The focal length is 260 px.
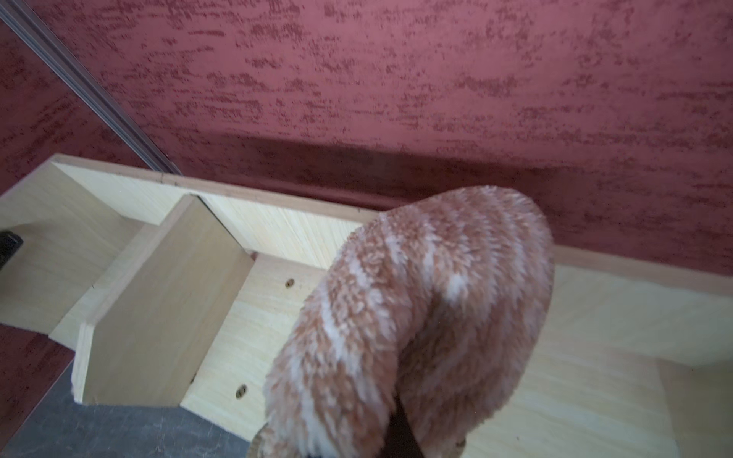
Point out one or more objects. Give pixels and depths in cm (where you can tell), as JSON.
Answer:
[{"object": "top board", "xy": [594, 317], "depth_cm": 17.0}, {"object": "tan striped cloth", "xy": [417, 310]}]

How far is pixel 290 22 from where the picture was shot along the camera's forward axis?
1.071 feet

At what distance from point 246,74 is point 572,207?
0.565m

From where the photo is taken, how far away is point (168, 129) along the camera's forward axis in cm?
58.7

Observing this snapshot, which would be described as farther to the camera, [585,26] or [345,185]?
[345,185]

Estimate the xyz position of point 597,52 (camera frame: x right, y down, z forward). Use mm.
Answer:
(241, -164, 263)

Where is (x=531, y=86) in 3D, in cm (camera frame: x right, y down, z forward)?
(20.0, -15.1, 30.4)

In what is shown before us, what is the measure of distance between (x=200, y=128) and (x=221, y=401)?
519 mm

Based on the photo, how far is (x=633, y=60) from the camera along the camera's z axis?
0.259 metres

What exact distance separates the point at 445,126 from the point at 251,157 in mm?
422

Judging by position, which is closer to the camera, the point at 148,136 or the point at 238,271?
the point at 238,271

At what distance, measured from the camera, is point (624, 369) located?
201mm

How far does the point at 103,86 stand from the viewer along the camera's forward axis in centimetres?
53.8

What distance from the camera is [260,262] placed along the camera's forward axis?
0.973ft

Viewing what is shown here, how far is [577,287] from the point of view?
0.494 ft

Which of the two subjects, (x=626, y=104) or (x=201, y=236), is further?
(x=626, y=104)

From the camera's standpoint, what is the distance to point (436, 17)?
27.9cm

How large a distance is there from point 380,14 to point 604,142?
320mm
